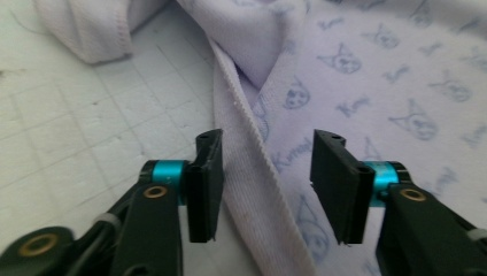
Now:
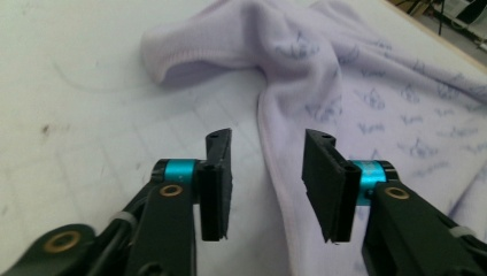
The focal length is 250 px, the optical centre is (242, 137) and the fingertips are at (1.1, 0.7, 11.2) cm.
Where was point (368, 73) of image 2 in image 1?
[368, 4]
